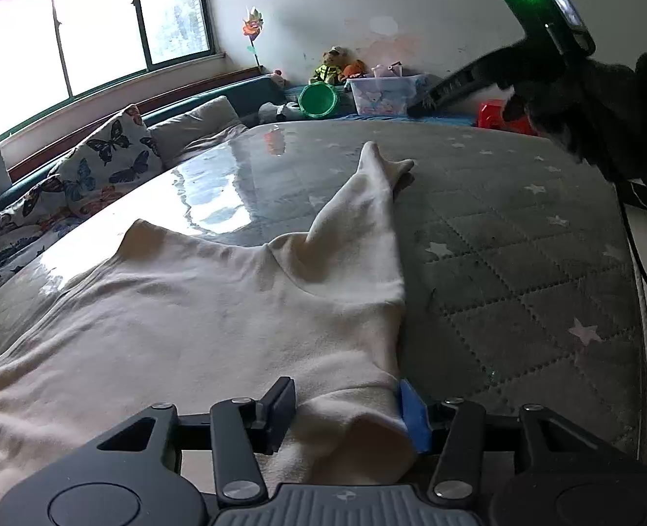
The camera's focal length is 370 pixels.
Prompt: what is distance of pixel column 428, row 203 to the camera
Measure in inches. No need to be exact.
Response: 13 inches

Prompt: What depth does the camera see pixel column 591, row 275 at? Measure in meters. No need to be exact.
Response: 0.20 meters

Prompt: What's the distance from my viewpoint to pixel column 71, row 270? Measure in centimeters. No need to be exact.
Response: 35 centimeters

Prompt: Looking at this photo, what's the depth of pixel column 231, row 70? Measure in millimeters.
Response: 2715 millimeters

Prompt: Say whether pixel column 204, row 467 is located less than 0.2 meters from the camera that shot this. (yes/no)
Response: Yes

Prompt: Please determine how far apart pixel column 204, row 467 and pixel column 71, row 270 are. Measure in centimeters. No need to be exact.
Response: 33 centimeters

